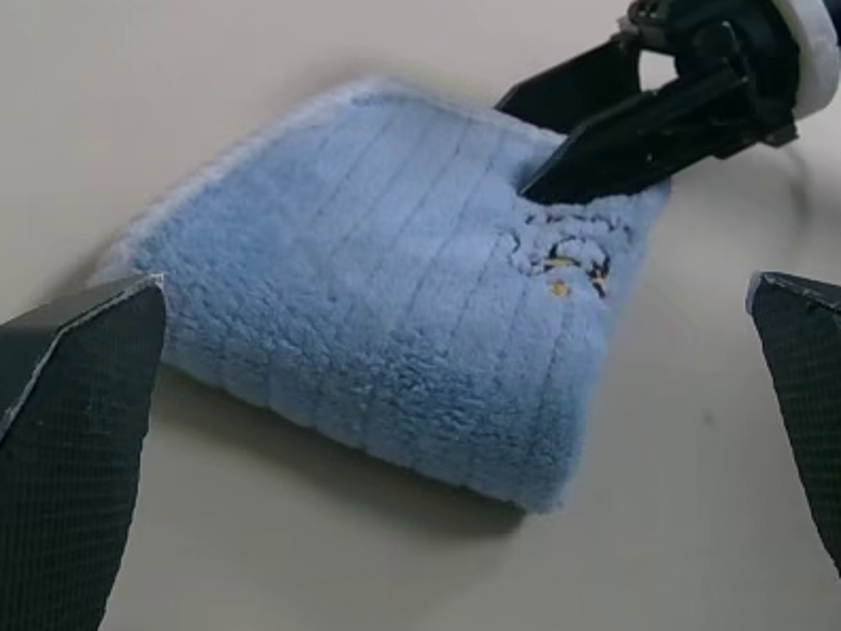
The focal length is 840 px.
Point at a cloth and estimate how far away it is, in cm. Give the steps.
Pixel: (366, 281)
Edges: (186, 186), (605, 351)
Apparent size = sqrt((605 - 186)**2 + (351 - 186)**2) = 450 px
Physical size ~ 11.4 cm
Distance from the camera = focal length * physical size / apparent size = 840 * 11.4 / 450 = 21.3 cm
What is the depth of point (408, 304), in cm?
19.7
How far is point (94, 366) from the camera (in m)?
0.080
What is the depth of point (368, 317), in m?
0.191
